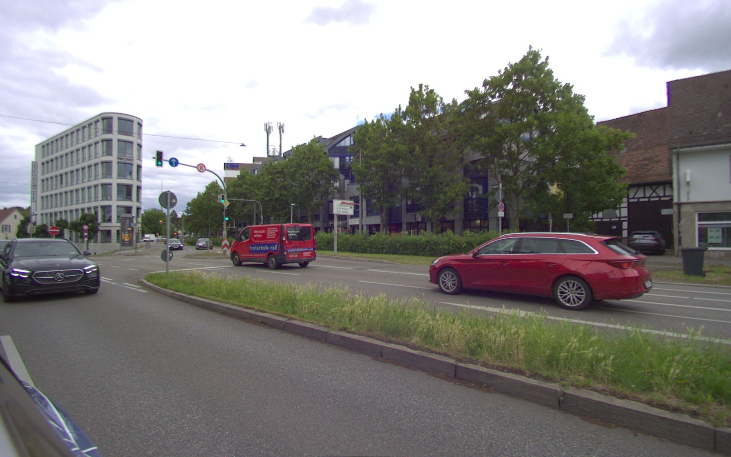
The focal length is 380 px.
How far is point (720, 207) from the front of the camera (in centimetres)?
2121

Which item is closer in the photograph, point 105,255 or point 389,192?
point 389,192

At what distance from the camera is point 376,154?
37231 millimetres

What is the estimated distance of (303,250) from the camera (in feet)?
50.6

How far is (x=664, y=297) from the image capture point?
6188 millimetres

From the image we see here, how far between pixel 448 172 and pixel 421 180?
2.77 meters

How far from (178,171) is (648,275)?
24.4 meters

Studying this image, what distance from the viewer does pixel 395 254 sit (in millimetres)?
26783

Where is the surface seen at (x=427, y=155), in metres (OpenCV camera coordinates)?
(5.58, -5.71, 31.13)

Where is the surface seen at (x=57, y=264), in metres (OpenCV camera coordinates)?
(-8.35, 1.01, 10.49)

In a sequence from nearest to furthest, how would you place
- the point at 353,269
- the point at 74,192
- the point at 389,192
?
the point at 353,269
the point at 389,192
the point at 74,192

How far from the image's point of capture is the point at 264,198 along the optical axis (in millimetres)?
57173

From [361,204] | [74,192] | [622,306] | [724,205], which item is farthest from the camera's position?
[74,192]

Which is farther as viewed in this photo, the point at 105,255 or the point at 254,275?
the point at 105,255

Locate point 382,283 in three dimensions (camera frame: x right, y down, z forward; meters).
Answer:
(0.74, 1.76, 12.24)

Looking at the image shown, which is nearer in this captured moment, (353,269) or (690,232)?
(353,269)

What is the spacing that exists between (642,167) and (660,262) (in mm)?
37759

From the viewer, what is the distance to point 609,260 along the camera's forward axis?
678 cm

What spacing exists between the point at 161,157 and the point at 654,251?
24322 millimetres

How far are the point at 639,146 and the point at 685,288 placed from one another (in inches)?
1594

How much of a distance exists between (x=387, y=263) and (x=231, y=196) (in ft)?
186

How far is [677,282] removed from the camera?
20.0ft

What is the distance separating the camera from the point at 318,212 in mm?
57623
